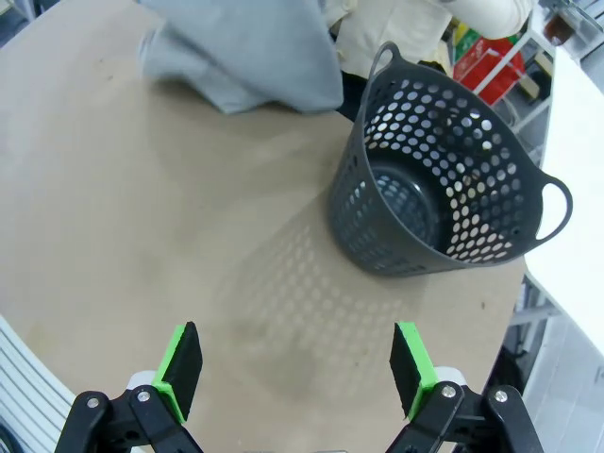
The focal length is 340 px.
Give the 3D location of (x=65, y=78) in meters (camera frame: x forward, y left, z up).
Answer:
(0.471, 0.431, 0.287)

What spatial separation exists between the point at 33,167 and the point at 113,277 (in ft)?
0.790

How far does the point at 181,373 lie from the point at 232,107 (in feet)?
1.546

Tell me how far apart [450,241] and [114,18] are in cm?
76.6

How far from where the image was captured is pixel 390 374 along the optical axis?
44.8cm

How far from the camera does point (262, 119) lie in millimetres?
522

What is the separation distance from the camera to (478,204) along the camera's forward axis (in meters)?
0.447

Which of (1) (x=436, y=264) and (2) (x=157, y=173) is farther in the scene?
(2) (x=157, y=173)

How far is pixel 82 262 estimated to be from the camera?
0.399 meters

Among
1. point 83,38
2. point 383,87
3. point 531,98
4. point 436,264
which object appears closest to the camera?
point 436,264

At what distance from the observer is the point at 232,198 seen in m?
0.473

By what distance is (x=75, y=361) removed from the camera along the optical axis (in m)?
0.360

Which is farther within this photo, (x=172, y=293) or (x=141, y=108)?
(x=141, y=108)

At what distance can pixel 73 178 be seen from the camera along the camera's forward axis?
0.428 metres

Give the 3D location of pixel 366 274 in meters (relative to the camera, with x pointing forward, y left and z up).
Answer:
(0.483, -0.092, -0.054)

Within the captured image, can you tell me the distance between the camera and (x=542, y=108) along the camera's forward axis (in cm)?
162.0

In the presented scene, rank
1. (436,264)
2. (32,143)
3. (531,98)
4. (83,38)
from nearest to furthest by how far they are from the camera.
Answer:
(436,264)
(32,143)
(83,38)
(531,98)

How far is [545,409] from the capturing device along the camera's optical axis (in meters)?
1.160

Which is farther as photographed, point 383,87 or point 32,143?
point 32,143

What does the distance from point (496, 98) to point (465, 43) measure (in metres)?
0.486

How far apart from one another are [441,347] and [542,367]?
143.0cm

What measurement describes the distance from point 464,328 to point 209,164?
47.0cm

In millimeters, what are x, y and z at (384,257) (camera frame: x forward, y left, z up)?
(384, -94, -24)
